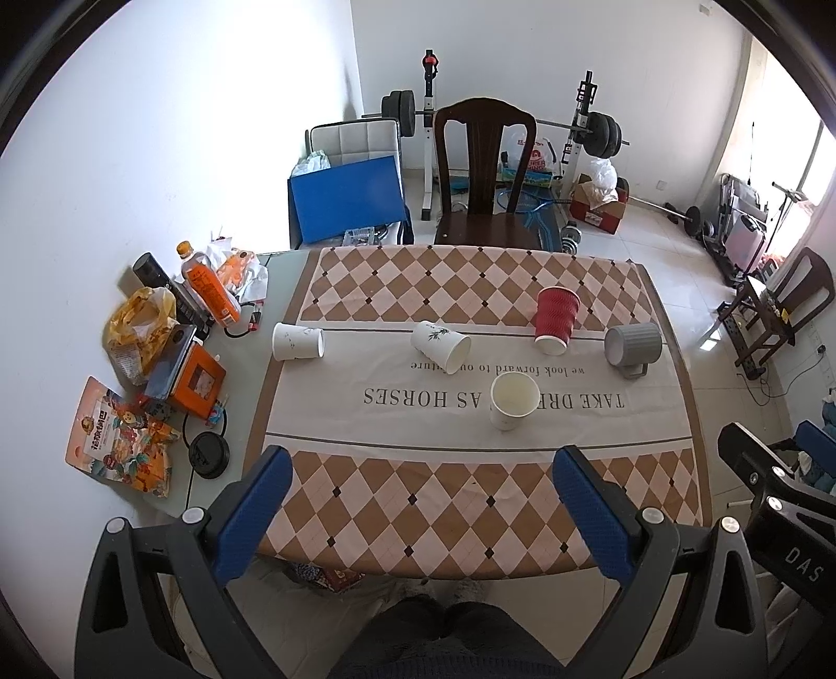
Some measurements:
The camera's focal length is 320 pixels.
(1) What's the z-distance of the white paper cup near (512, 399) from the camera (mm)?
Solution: About 502 mm.
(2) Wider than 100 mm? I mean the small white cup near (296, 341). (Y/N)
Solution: N
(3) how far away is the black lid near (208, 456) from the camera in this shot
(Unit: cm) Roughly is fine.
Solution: Somewhere near 49 cm.
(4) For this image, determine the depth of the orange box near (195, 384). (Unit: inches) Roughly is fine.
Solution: Depth: 20 in.
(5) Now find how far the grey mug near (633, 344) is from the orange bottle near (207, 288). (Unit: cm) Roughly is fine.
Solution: Around 87 cm.
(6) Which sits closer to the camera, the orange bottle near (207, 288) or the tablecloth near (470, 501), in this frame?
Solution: That would be the tablecloth.
